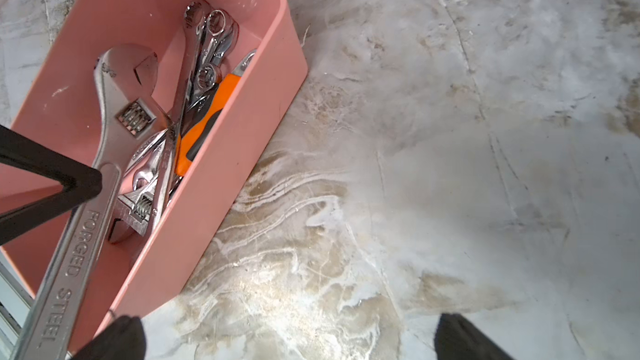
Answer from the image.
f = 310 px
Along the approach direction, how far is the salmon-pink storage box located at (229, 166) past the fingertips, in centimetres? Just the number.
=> 12.2
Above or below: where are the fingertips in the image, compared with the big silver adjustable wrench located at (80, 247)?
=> below
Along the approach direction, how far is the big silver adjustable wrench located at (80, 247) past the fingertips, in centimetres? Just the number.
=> 8.0
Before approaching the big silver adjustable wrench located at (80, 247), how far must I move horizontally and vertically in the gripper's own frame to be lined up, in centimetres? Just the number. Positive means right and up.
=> [-12.8, -4.2]
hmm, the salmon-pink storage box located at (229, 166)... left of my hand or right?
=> left
